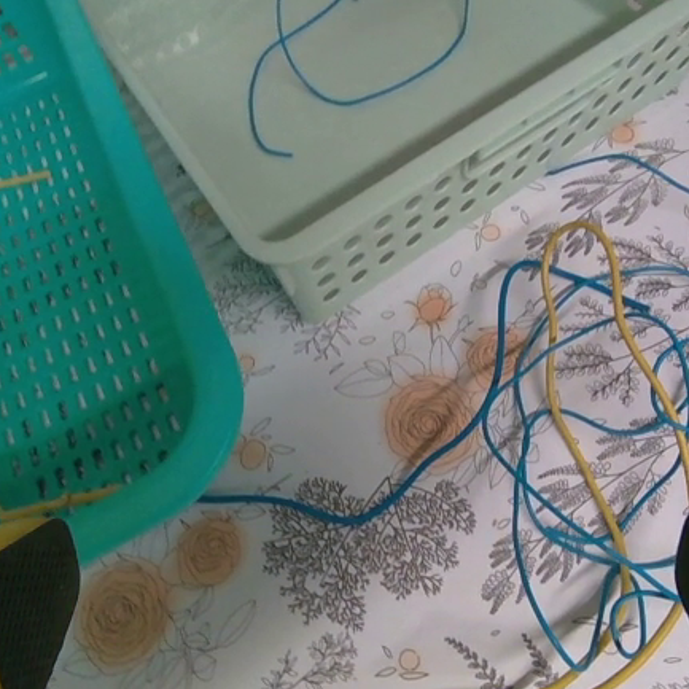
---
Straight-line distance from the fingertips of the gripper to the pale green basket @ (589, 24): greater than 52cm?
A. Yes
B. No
B
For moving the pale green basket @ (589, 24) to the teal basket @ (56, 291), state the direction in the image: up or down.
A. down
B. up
A
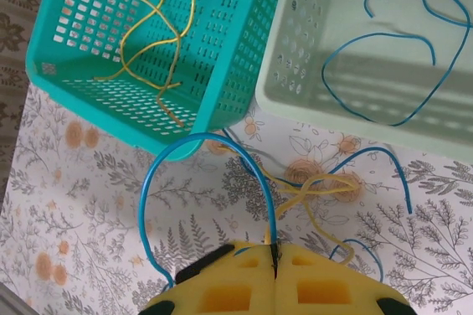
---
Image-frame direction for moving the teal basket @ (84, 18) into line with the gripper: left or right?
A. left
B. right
B
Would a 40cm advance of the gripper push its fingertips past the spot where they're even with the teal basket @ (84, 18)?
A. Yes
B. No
A
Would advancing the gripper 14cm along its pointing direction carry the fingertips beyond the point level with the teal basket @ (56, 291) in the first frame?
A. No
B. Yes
A
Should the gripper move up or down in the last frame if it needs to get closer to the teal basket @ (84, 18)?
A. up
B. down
A
